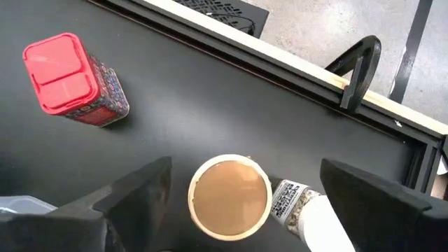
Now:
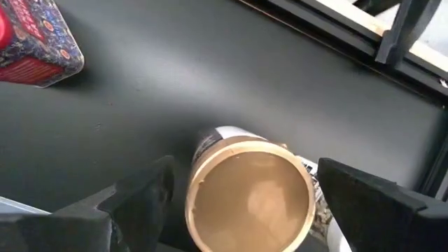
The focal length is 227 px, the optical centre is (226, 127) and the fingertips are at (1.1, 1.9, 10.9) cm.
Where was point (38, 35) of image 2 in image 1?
[107, 93]
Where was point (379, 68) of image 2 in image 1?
[346, 112]
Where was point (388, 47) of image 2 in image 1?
[348, 97]
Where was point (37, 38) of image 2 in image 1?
[107, 94]
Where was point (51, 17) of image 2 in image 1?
[112, 81]
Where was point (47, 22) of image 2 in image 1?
[111, 84]
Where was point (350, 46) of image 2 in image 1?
[322, 97]
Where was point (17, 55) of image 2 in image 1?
[97, 105]
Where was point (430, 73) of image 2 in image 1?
[386, 115]
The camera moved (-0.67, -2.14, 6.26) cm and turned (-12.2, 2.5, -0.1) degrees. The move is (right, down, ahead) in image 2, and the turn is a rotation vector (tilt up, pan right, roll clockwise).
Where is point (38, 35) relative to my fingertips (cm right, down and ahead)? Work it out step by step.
In image 1: (107, 93)
Lens distortion: small
Corrected for the turn = (107, 93) rotated by (12.2, -2.5, 0.1) degrees = (87, 39)
Disparity in x = 87 − 38 = 49 px
Pixels from centre = 87 − 226 = -139 px
Depth = (focal length × move right − pixels from centre × move ahead) ÷ disparity = (227 × (-0.67) − (-139) × 6.26) ÷ 49 = (-152.09 − (-870.14)) ÷ 49 = 718.05 ÷ 49 = 14.7 cm
Right of the camera ≈ -12.4 cm
Down from the camera ≈ -6.0 cm
From the fingertips = (right, down, depth) − fingertips = (-12.4, -6.0, 14.7) − (1.1, 1.9, 10.9) = (-13.5, -7.9, 3.8) cm
Would closing now pinch that exact spot? no
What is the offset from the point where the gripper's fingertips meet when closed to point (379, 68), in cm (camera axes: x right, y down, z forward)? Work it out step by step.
In image 1: (346, 112)
Lens distortion: small
Corrected for the turn = (346, 112) rotated by (12.2, -2.5, 0.1) degrees = (338, 63)
Disparity in x = 338 − 379 = -41 px
Pixels from centre = 338 − 226 = 112 px
Depth = (focal length × move right − pixels from centre × move ahead) ÷ disparity = (227 × (-0.67) − 112 × 6.26) ÷ (-41) = (-152.09 − 701.12) ÷ (-41) = -853.21 ÷ (-41) = 20.8 cm
Right of the camera ≈ 14.2 cm
Down from the camera ≈ -5.4 cm
From the fingertips = (right, down, depth) − fingertips = (14.2, -5.4, 20.8) − (1.1, 1.9, 10.9) = (13.1, -7.3, 9.9) cm
Would closing now pinch that exact spot? no
